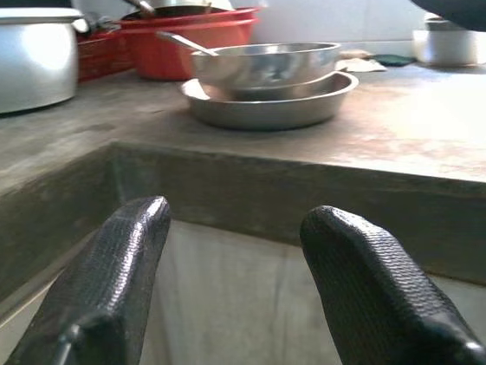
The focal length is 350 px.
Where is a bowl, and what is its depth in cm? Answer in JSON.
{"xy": [245, 70], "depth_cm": 30.5}
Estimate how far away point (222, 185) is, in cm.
29.7
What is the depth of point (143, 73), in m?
0.65
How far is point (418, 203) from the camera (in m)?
0.23
